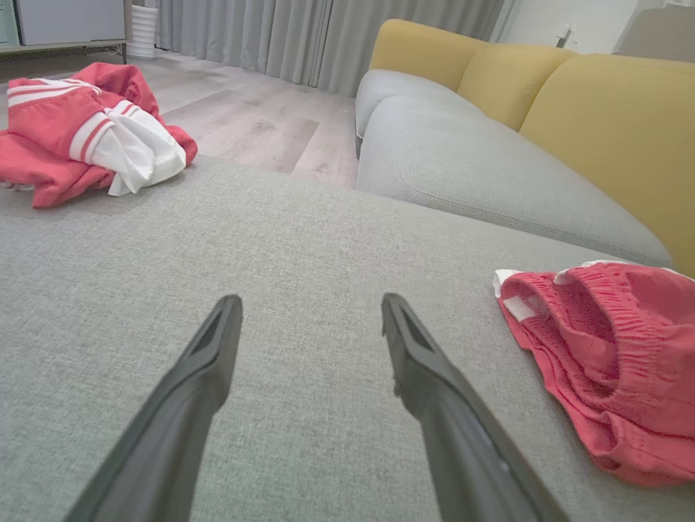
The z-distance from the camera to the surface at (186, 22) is 125 in.
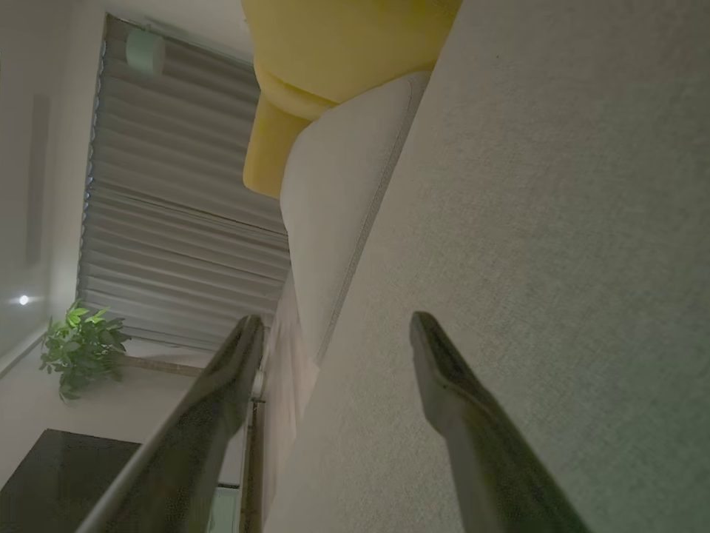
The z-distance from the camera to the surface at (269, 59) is 46 in.
